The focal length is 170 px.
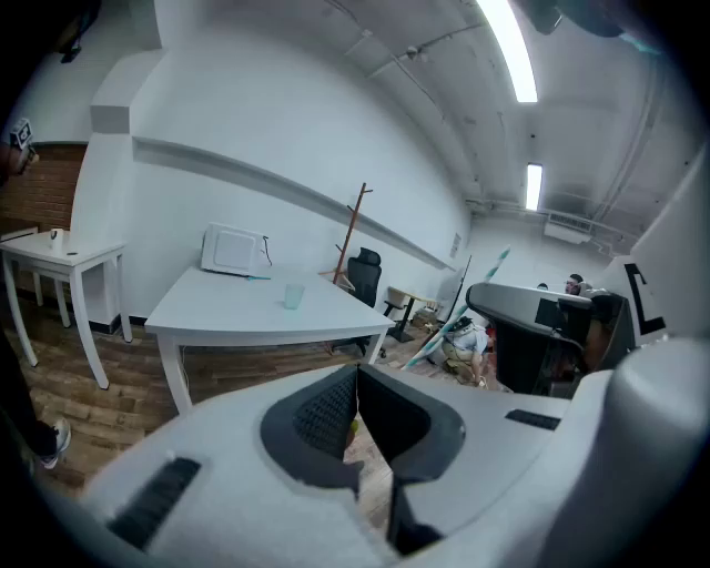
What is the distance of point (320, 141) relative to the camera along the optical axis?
3.833ft

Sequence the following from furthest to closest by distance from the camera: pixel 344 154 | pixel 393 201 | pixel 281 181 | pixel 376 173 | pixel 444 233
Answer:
pixel 444 233 → pixel 393 201 → pixel 376 173 → pixel 344 154 → pixel 281 181

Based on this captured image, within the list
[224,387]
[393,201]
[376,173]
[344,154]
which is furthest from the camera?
[393,201]

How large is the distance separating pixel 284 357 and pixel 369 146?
2259 millimetres

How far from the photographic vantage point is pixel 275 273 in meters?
1.120

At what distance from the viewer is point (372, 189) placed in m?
1.655

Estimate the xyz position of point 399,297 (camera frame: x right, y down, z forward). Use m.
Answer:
(0.766, 0.250, 2.809)

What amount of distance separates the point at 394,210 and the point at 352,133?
99.0 cm

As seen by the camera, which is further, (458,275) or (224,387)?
(458,275)

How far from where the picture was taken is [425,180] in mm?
2138

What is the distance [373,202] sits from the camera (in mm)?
1722

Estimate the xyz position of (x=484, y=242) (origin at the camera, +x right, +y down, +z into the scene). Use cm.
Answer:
(318.3, -101.5, 348.0)

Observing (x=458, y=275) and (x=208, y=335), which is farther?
(x=458, y=275)

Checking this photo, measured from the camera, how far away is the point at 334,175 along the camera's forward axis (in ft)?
4.481

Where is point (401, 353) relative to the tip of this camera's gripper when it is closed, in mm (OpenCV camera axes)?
(625, 918, 2065)

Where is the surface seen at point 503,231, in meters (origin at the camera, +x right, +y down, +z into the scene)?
(3.477, -1.229, 3.092)

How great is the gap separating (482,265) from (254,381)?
4692 mm

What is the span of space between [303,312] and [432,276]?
3213 millimetres

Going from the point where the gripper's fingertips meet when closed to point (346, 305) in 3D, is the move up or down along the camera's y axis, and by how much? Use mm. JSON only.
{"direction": "down", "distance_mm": 72}

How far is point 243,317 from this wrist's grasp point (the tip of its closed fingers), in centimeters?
51.8

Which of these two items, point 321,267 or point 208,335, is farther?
point 321,267

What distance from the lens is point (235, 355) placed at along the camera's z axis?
1.180 metres

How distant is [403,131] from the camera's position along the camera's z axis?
5.324ft

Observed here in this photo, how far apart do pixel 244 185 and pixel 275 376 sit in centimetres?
153.9

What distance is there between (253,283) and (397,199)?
6.155ft

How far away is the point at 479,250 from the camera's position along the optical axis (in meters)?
3.566

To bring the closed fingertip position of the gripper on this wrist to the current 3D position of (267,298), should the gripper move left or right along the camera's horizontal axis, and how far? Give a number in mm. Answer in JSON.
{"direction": "left", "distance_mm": 384}
